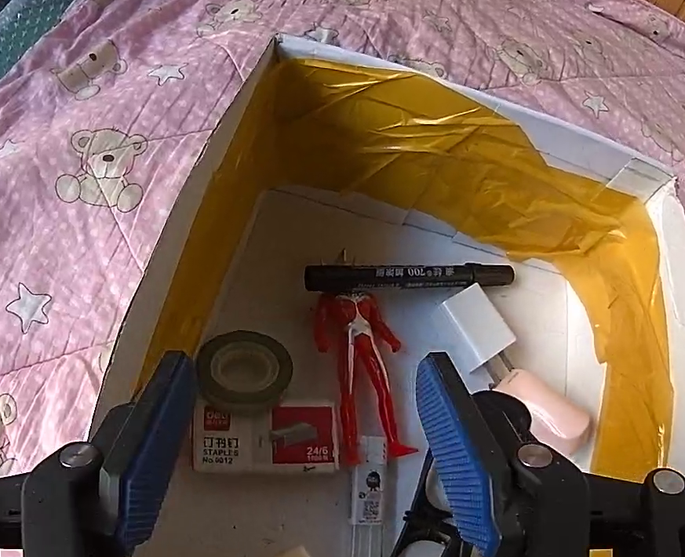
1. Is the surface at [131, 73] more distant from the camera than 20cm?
yep
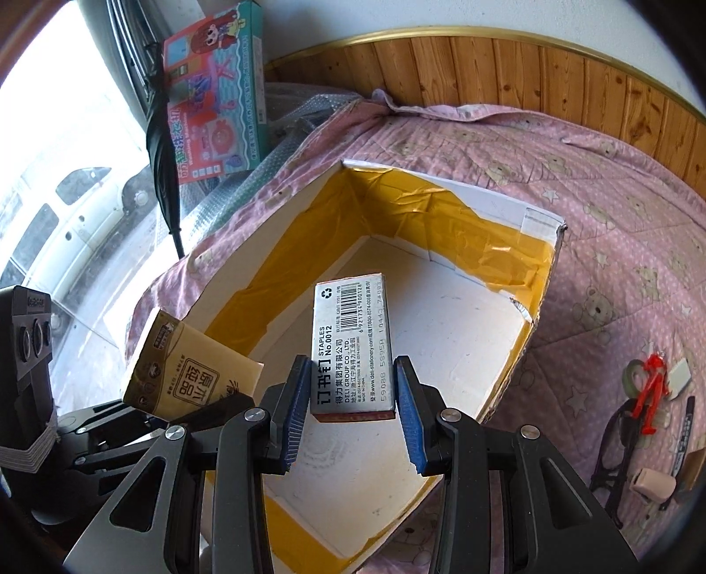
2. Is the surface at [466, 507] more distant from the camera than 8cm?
nope
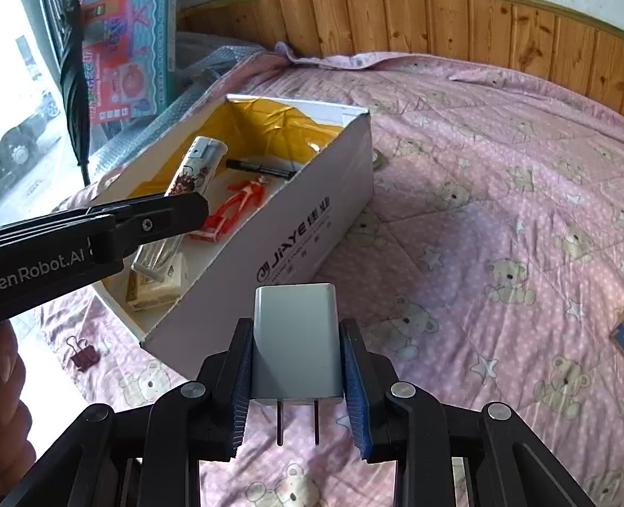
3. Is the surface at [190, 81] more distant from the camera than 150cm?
nope
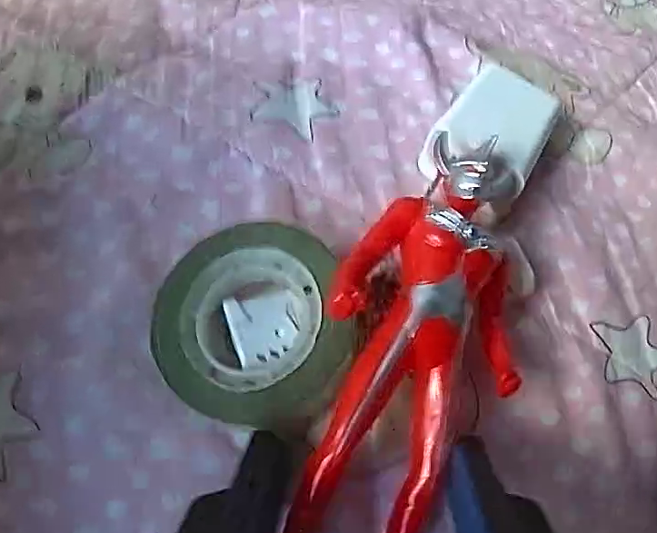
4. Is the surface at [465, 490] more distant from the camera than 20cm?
nope
